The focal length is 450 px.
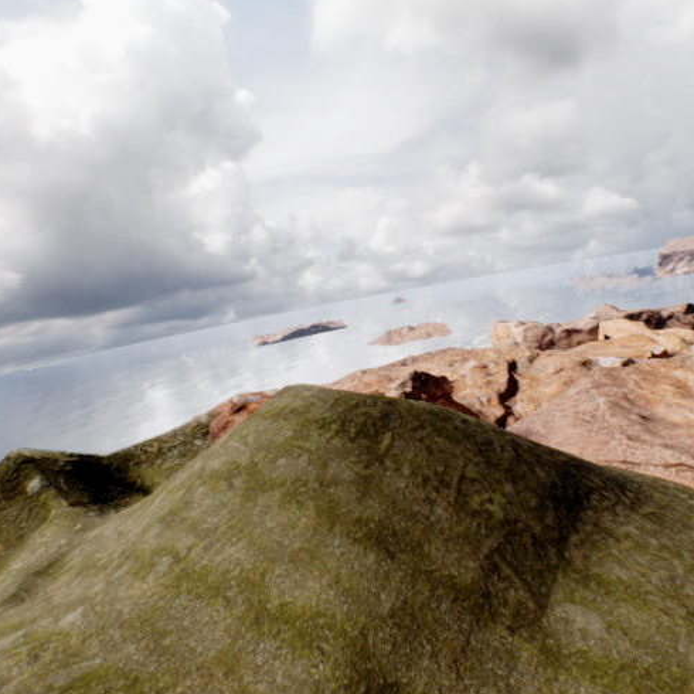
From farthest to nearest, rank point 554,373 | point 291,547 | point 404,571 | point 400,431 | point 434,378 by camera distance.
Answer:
point 554,373 → point 434,378 → point 400,431 → point 291,547 → point 404,571

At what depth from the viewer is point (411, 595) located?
1117 centimetres

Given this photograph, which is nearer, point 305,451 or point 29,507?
point 305,451

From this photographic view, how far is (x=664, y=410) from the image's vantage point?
36.5 metres

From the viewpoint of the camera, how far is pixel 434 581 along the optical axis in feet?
38.1

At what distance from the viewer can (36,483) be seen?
2803 cm

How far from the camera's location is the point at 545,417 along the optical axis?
43.2 metres

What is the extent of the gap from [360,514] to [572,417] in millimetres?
33825

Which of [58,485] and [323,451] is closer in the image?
[323,451]

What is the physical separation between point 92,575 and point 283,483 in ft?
22.7

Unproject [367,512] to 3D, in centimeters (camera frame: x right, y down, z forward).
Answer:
(68, 490, 1349)

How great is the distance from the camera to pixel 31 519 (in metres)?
26.5

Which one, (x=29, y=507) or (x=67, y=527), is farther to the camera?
(x=29, y=507)

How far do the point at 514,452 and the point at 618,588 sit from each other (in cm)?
644

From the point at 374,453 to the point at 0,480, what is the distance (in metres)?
25.1

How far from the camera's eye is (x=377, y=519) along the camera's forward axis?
13.3 m

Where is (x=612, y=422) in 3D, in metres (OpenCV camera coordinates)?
(21.30, 6.14, 34.82)

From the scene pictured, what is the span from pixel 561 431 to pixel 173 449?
107 feet

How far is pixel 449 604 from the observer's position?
1107 cm

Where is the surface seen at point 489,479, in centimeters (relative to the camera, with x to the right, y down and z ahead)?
(502, 465, 1557)

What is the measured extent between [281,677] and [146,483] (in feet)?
83.9

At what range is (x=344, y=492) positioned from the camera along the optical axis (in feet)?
46.2

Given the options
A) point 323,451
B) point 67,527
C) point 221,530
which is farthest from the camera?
point 67,527
